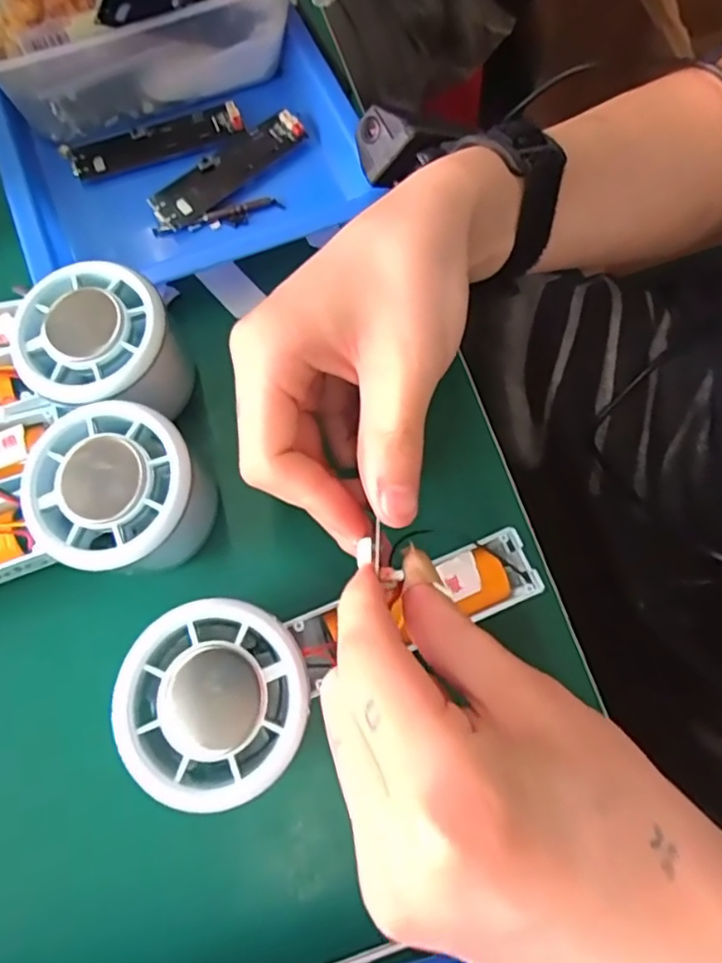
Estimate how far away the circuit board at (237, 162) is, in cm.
31.9
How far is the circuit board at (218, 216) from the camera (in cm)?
31.5
